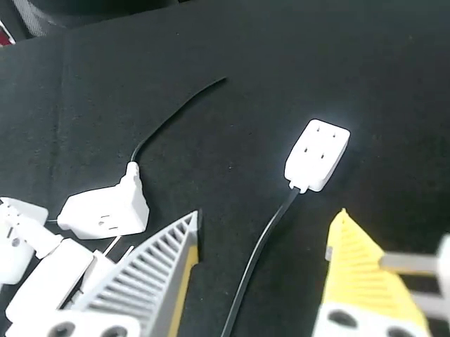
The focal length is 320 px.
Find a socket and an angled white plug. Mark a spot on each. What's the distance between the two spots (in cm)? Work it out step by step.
Socket: pixel (317, 154), depth ≈ 23.3 cm
Angled white plug: pixel (106, 210), depth ≈ 21.3 cm
Difference in the image plane ≈ 15.1 cm
Depth difference = 23.3 − 21.3 = 2.0 cm
Total distance = √(difference in the image plane² + depth difference²) = √(15.1² + 2.0²) = 15.2 cm
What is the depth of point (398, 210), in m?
0.23
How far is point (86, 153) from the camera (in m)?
0.28
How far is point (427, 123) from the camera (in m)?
0.28
